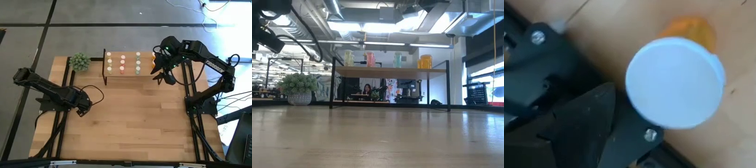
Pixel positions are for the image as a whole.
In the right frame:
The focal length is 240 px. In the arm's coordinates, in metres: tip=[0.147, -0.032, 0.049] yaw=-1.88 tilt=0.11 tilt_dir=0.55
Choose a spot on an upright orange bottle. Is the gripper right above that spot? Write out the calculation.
Upright orange bottle: at (679, 71)
Going straight down, the gripper lands at: (684, 96)
Error right in the image ≈ -0.002 m
Error up in the image ≈ 0.011 m
Image right, in the arm's axes = (cos(yaw), sin(yaw)) = (cos(-1.88), sin(-1.88)) = (-0.304, -0.953)
Image up, in the arm's axes = (-sin(yaw), cos(yaw)) = (0.953, -0.304)
Move = error right × image right + error up × image up = -0.002 × (-0.304, -0.953) + 0.011 × (0.953, -0.304) = (0.011, -0.001) m
Goal = tip + move = (0.147, -0.032) + (0.011, -0.001) = (0.158, -0.033) m
Distance to move = √(0.011² + (-0.001)²) = 0.011 m
Lined up (within 0.02 m)? 0.011 < 0.02, so yes
